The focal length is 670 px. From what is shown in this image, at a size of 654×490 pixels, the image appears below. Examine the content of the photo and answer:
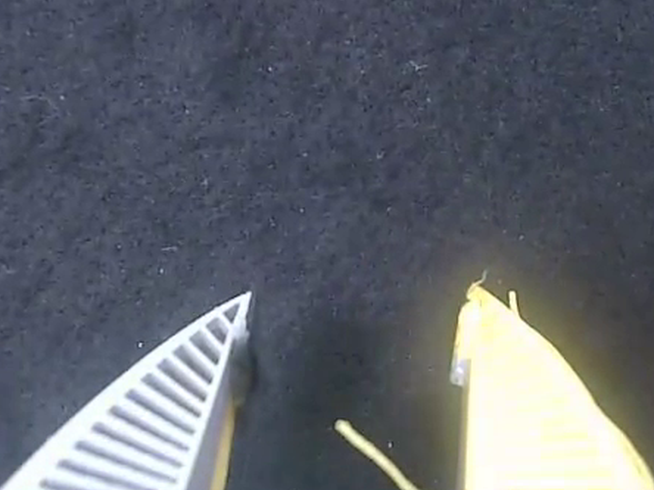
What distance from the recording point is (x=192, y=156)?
0.16 metres

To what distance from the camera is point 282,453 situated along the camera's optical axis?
151 millimetres

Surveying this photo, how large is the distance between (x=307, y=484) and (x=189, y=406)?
2.36 inches

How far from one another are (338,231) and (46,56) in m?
0.08

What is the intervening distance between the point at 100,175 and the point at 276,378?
0.207 feet

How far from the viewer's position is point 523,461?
0.09 metres

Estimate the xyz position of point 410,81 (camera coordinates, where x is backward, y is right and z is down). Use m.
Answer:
(-0.170, 0.021, -0.042)

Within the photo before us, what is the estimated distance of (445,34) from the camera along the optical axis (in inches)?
6.84

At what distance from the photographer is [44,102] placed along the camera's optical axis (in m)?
0.16

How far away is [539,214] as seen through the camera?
168 mm

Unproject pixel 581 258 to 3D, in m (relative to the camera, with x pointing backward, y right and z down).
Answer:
(-0.167, 0.063, 0.003)

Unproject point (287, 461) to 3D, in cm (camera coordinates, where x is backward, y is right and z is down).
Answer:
(-15.1, -0.9, 4.8)

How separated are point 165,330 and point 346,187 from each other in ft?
0.18

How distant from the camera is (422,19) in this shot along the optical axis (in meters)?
0.17

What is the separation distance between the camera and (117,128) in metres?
0.16

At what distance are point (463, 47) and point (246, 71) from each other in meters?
0.06

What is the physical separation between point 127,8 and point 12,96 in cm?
3.5

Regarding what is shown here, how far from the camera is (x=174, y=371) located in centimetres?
10.8
